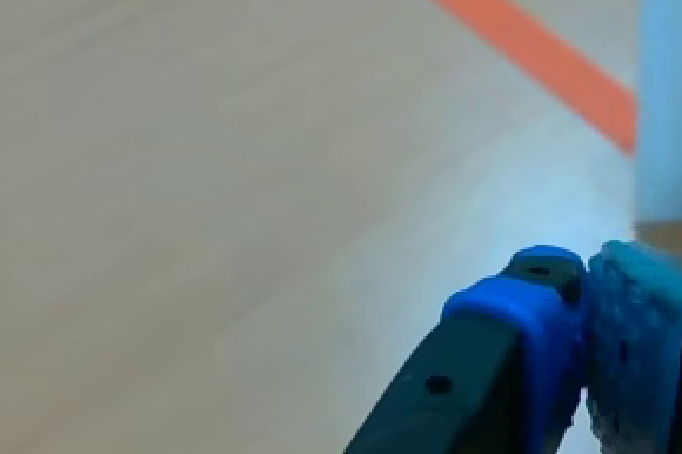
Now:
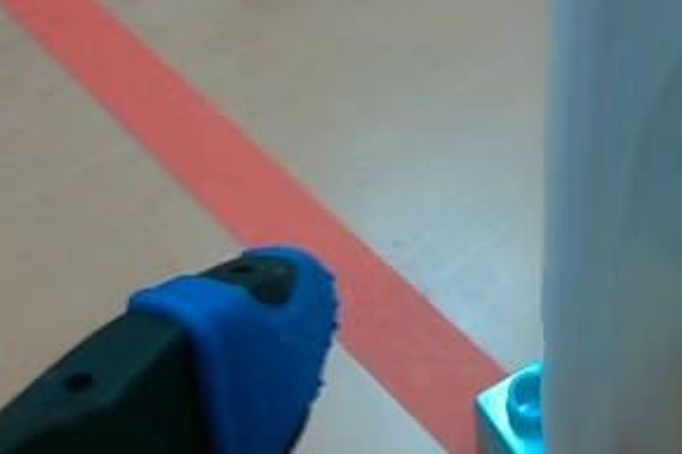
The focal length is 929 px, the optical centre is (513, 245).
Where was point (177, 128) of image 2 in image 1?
out of view
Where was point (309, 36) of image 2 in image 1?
out of view
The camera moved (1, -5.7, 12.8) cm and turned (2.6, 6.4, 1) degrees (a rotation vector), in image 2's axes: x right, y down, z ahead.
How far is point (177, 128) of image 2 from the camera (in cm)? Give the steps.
Same point in image 1: out of view, so can't triangulate
Depth by eye ≈ 21.9 cm
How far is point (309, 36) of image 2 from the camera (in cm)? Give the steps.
Same point in image 1: out of view, so can't triangulate
Depth by eye ≈ 23.9 cm
